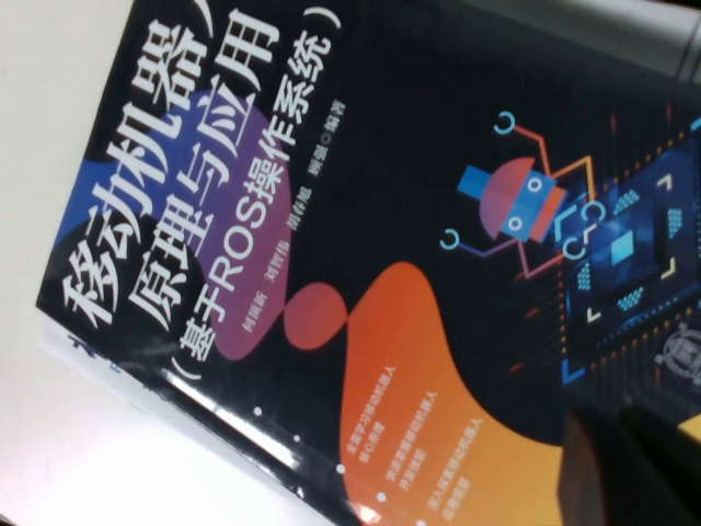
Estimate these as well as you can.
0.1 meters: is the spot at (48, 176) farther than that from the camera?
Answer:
yep
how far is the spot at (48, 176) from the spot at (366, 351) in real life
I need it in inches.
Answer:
I'd say 6.7 inches.
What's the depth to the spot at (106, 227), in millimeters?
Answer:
277 millimeters from the camera.
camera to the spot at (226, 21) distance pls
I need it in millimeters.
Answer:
Close to 245 millimeters.
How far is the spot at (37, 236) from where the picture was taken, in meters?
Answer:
Its depth is about 0.303 meters.
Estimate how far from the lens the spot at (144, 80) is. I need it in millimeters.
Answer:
Around 264 millimeters.
